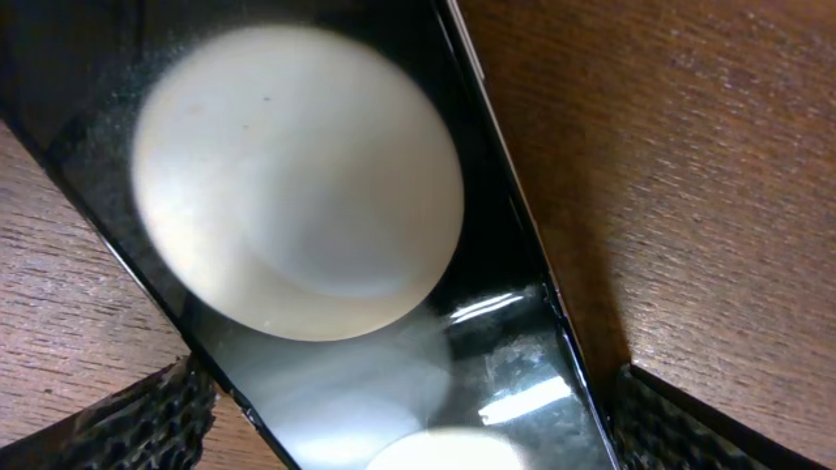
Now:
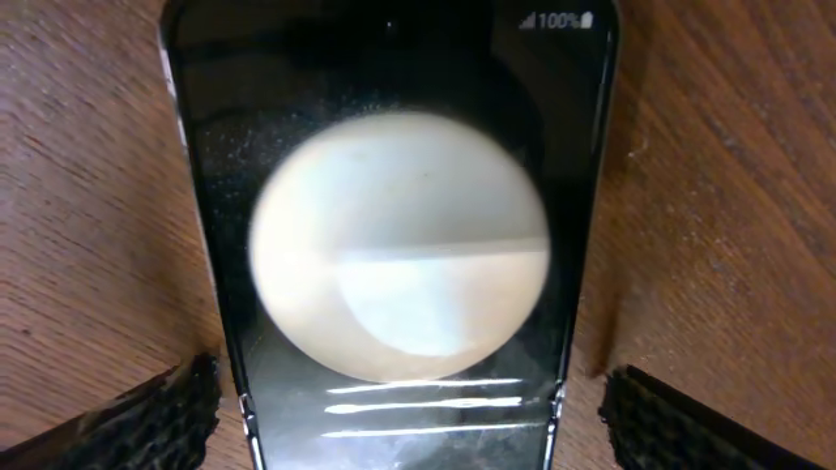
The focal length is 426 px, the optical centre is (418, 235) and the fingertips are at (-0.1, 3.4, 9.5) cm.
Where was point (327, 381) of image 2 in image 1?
[298, 354]
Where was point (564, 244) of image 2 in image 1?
[469, 125]
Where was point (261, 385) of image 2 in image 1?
[243, 377]
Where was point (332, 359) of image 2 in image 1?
[288, 329]
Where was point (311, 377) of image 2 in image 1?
[282, 355]
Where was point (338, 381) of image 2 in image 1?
[309, 349]
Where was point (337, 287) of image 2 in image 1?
[250, 251]
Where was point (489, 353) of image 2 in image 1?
[443, 267]
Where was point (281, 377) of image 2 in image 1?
[256, 364]
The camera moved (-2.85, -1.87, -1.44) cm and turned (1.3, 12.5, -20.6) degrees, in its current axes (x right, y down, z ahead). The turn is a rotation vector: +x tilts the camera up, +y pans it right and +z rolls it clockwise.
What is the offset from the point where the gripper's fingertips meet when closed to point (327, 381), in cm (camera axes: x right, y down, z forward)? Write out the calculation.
Same point in image 1: (298, 354)
Lens distortion: small
Without the rotation = (298, 354) rotated by (-1.3, -12.5, 20.6) degrees = (149, 304)
Parallax in x = 149 - 327 = -178 px
Pixels from centre = 149 - 418 = -269 px
Depth = (focal length * move right - pixels from centre * move ahead) / parallax = (426 * (-2.85) - (-269) * (-1.44)) / (-178) = (-1214.1 - 387.36) / (-178) = -1601.46 / (-178) = 9.0 cm
Right of the camera = (x - centre x) * depth / focal length = (327 - 418) * 9.0 / 426 = -1.9 cm
Down from the camera = (y - centre y) * depth / focal length = (381 - 235) * 9.0 / 426 = 3.1 cm
From the fingertips = (right, down, depth) - fingertips = (-1.9, 3.1, 9.0) - (-0.1, 3.4, 9.5) = (-1.8, -0.3, -0.5) cm
Between the fingers? yes
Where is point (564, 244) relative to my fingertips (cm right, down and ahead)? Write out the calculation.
Same point in image 1: (469, 125)
Lens distortion: small
Without the rotation = (469, 125) rotated by (-1.3, -12.5, 20.6) degrees = (411, 144)
Parallax in x = 411 - 564 = -153 px
Pixels from centre = 411 - 418 = -7 px
Depth = (focal length * move right - pixels from centre * move ahead) / parallax = (426 * (-2.85) - (-7) * (-1.44)) / (-153) = (-1214.1 - 10.08) / (-153) = -1224.18 / (-153) = 8.0 cm
Right of the camera = (x - centre x) * depth / focal length = (564 - 418) * 8.0 / 426 = 2.7 cm
Down from the camera = (y - centre y) * depth / focal length = (244 - 235) * 8.0 / 426 = 0.2 cm
From the fingertips = (right, down, depth) - fingertips = (2.7, 0.2, 8.0) - (-0.1, 3.4, 9.5) = (2.8, -3.2, -1.5) cm
Between the fingers? no
